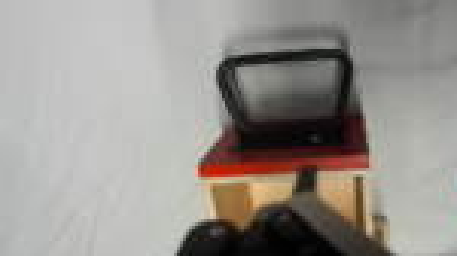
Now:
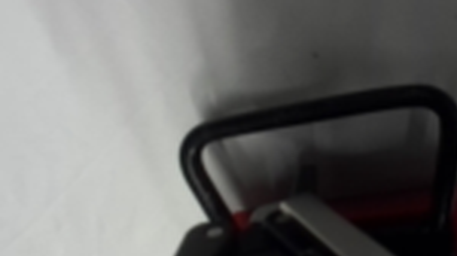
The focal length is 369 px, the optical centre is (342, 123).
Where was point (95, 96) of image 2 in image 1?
[163, 82]
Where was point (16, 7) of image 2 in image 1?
[133, 37]
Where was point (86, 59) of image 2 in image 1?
[161, 63]
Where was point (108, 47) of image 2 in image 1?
[173, 58]
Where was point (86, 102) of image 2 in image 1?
[157, 84]
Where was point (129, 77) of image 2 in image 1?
[181, 73]
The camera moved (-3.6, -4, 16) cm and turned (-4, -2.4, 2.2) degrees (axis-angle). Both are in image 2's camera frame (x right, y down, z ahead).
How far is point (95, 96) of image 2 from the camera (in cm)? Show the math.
Same point in image 1: (163, 82)
Lens distortion: small
Without the rotation = (163, 82) rotated by (4, 2.4, -2.2) degrees = (178, 63)
Shift in x = 178 - 95 = 83 px
Pixels from centre = 178 - 342 = -164 px
Depth = (focal length · move right - pixels from centre · move ahead) / shift = (369 · (-3.6) - (-164) · 16) / 83 = (-1328.4 - (-2624)) / 83 = 1295.6 / 83 = 15.6 cm
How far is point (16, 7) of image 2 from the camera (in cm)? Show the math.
Same point in image 1: (133, 37)
Lens distortion: small
Without the rotation = (133, 37) rotated by (4, 2.4, -2.2) degrees = (146, 19)
Shift in x = 146 - 16 = 130 px
Pixels from centre = 146 - 342 = -196 px
Depth = (focal length · move right - pixels from centre · move ahead) / shift = (369 · (-3.6) - (-196) · 16) / 130 = (-1328.4 - (-3136)) / 130 = 1807.6 / 130 = 13.9 cm
